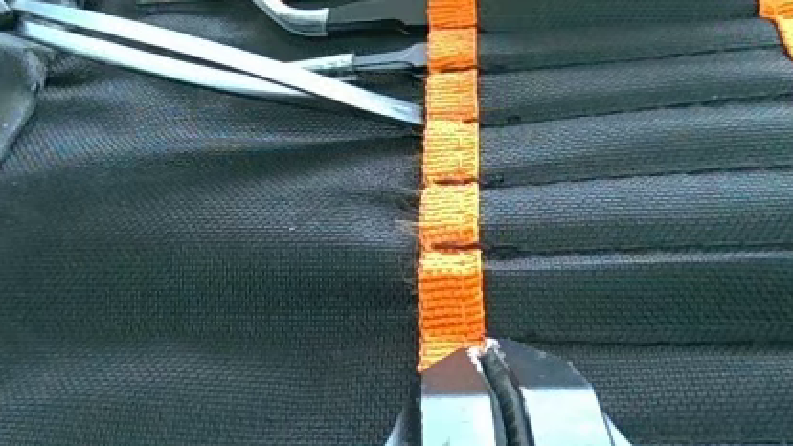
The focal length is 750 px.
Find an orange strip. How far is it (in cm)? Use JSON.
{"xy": [453, 278], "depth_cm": 12.2}
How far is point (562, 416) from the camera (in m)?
0.074
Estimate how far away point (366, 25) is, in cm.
16.1
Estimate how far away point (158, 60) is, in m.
0.152
